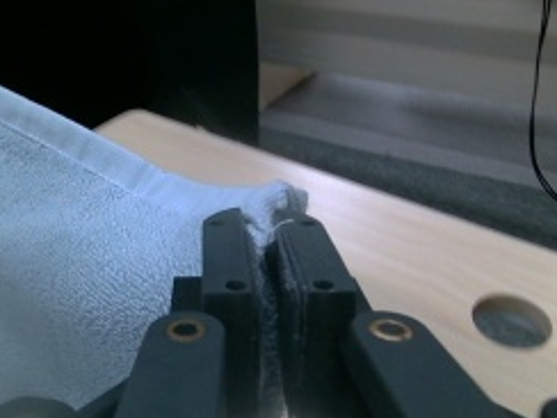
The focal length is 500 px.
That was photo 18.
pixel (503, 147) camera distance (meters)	1.63
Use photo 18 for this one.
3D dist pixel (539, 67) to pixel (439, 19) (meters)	0.27
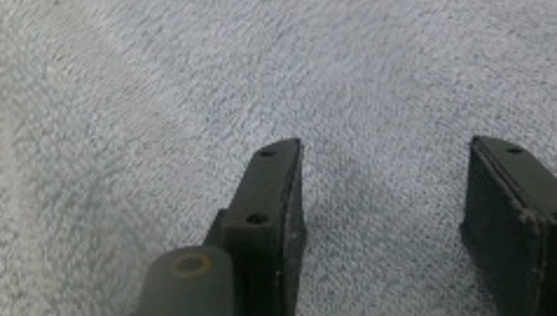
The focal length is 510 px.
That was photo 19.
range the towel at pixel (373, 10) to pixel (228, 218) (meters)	0.11
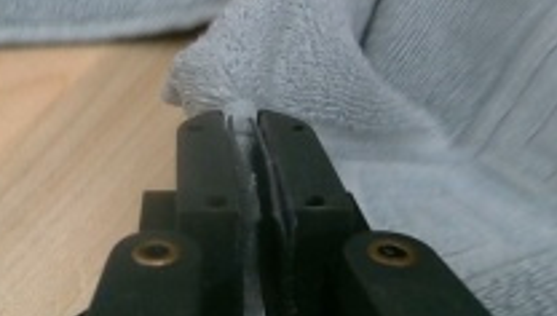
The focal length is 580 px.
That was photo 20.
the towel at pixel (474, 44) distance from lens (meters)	0.18
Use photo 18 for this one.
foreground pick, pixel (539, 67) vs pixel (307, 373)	pixel (307, 373)
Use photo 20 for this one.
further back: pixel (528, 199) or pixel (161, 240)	pixel (528, 199)
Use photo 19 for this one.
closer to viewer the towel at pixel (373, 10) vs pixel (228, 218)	pixel (228, 218)
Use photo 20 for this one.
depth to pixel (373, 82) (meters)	0.17
